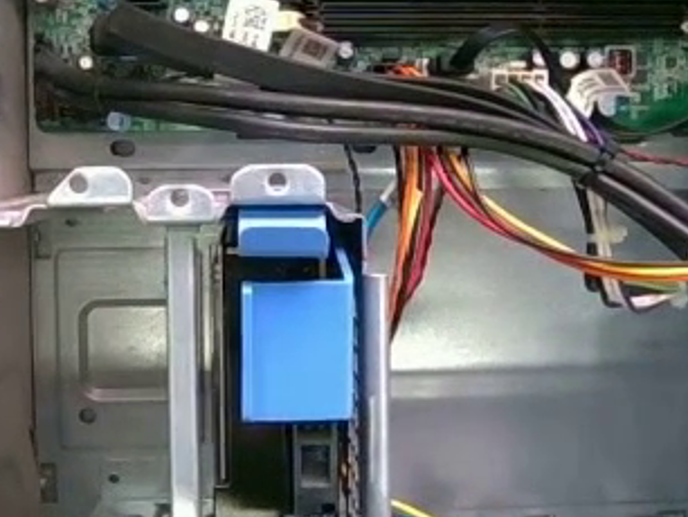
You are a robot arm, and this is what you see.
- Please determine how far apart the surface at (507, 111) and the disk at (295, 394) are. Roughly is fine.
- 12 centimetres.
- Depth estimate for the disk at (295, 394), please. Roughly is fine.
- 17 centimetres.
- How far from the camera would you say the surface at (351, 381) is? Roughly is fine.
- 17 centimetres.
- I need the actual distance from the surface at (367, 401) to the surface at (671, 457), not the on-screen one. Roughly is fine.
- 21 centimetres.
